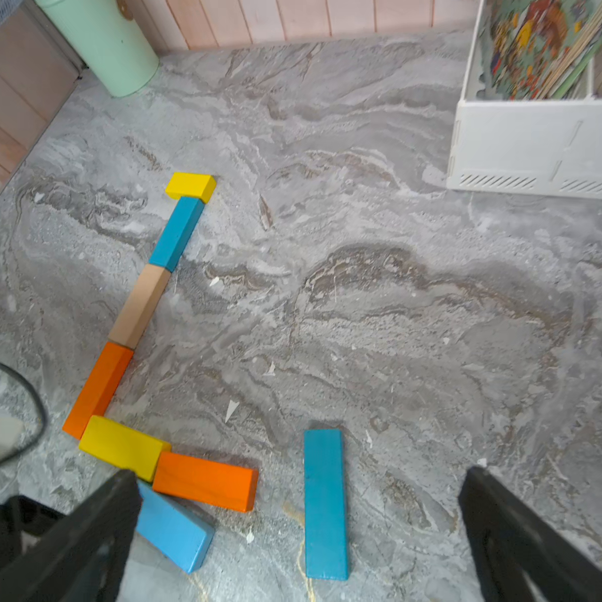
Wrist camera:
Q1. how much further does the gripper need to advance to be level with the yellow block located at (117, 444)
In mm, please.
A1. 160 mm

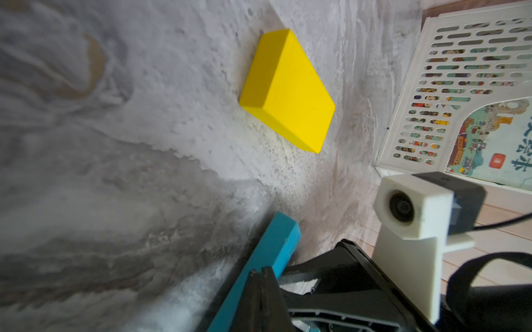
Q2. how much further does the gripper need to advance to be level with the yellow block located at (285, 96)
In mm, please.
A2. 21 mm

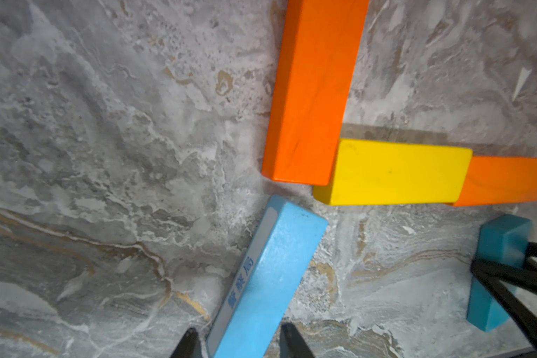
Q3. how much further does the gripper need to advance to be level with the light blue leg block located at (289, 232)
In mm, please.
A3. 29 mm

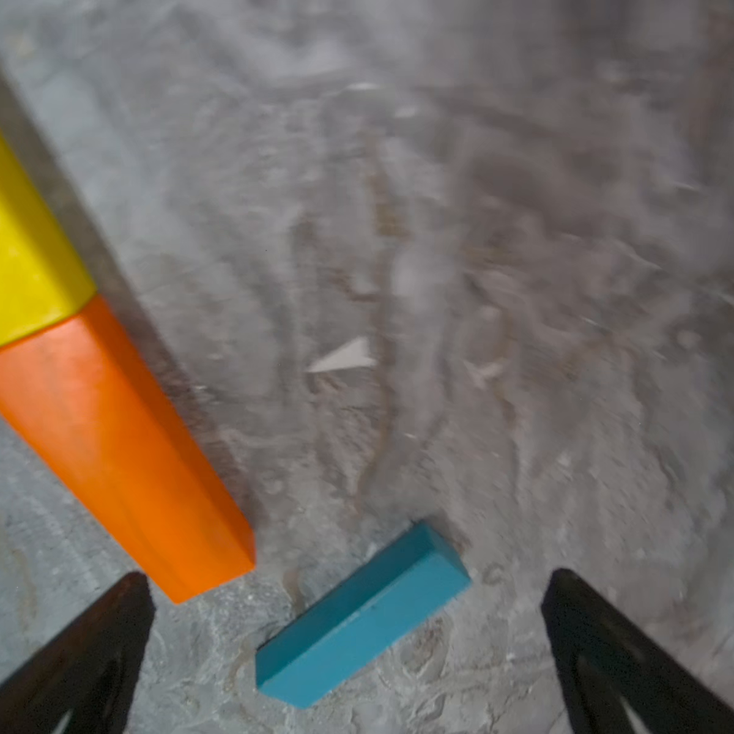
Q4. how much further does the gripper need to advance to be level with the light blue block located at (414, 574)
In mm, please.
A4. 41 mm

